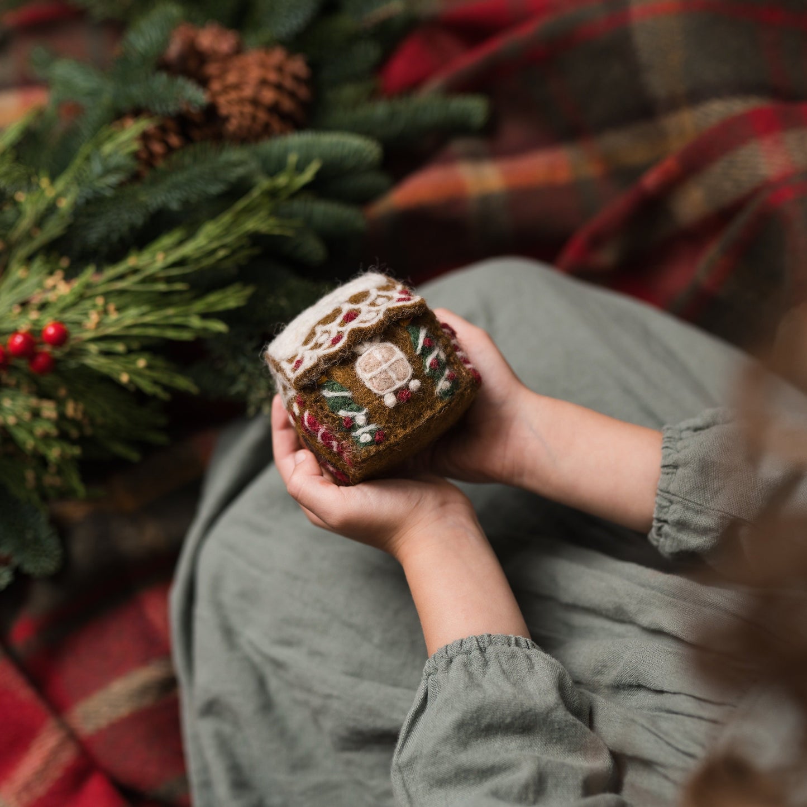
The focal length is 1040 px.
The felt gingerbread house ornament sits 377 mm from the camera.
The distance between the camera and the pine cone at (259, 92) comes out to 545 mm.
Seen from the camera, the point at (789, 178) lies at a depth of 589 mm.
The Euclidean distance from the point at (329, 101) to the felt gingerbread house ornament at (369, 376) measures 279 mm.
